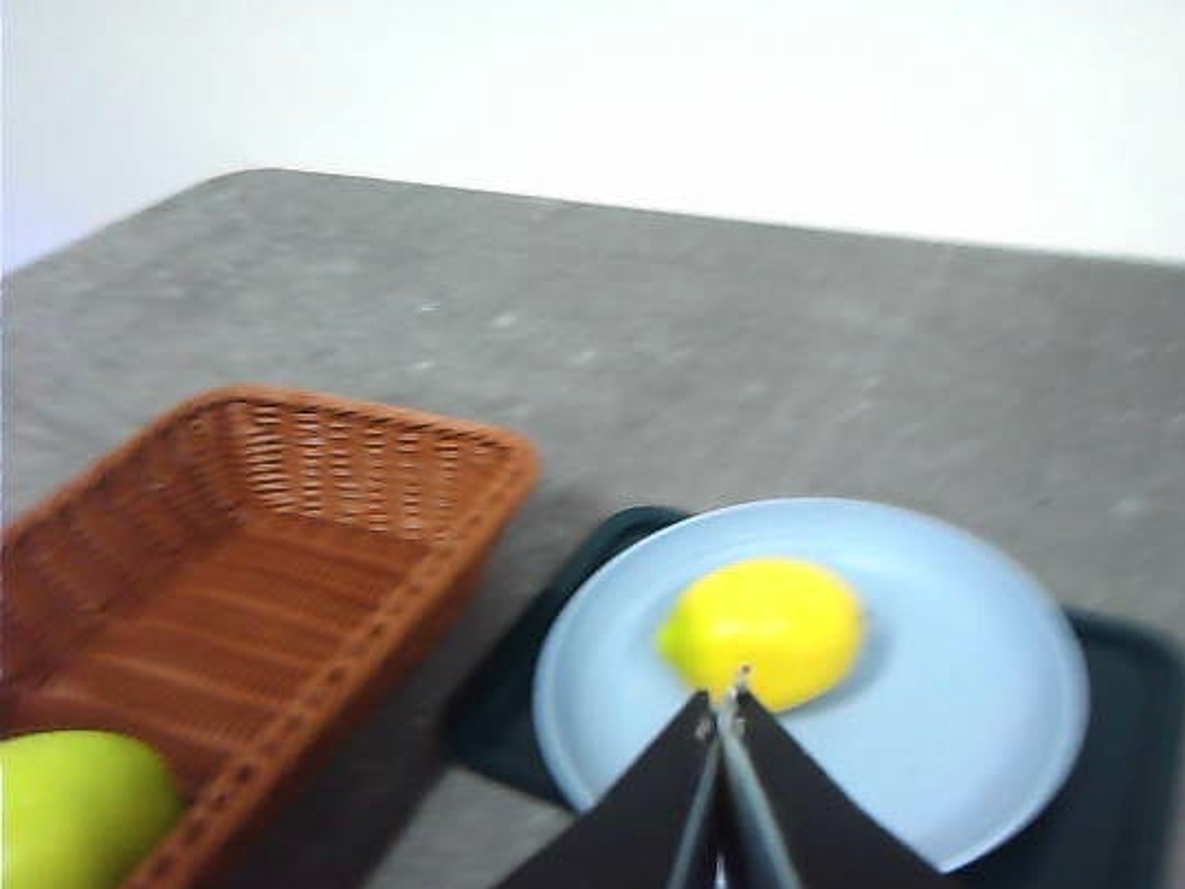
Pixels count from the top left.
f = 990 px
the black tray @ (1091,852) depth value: 33 cm.
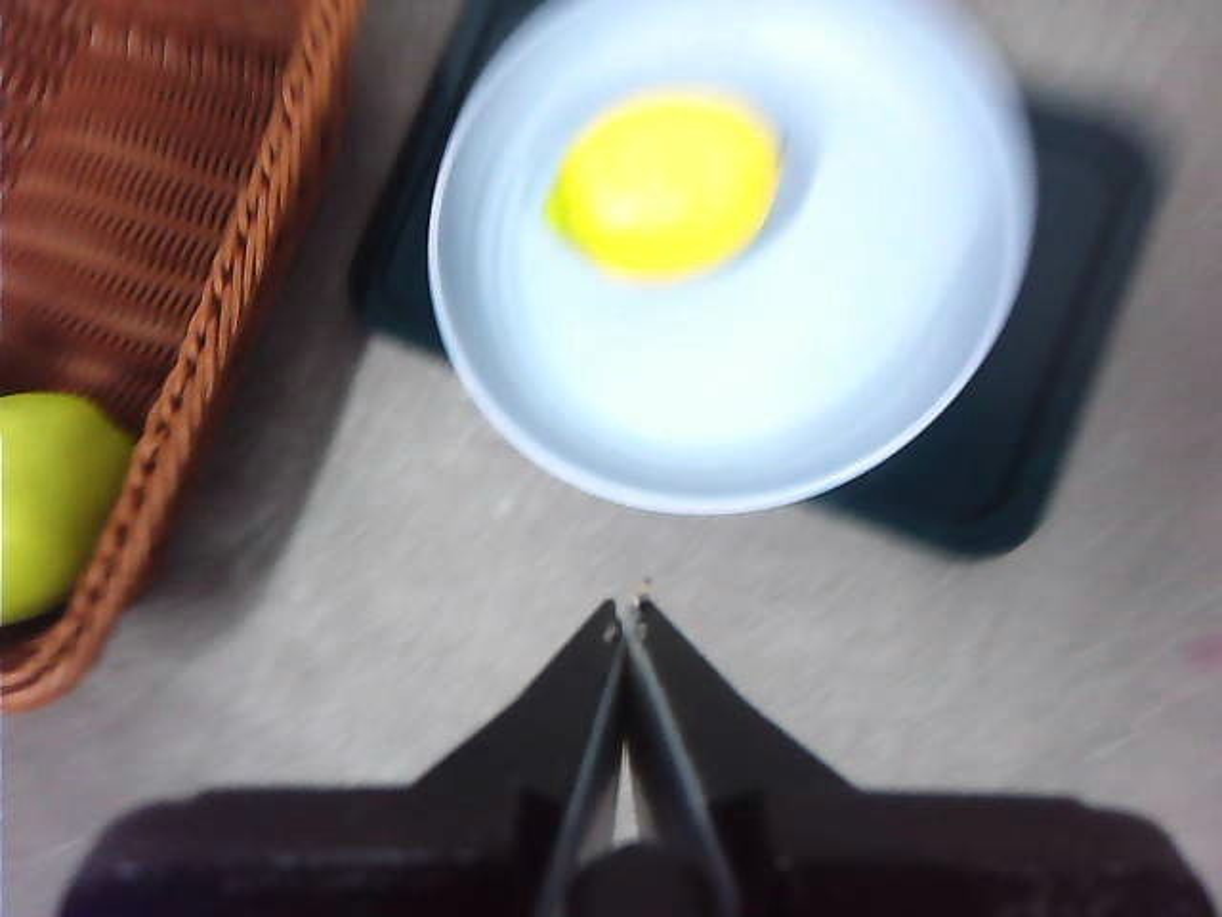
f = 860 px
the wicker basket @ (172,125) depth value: 35 cm.
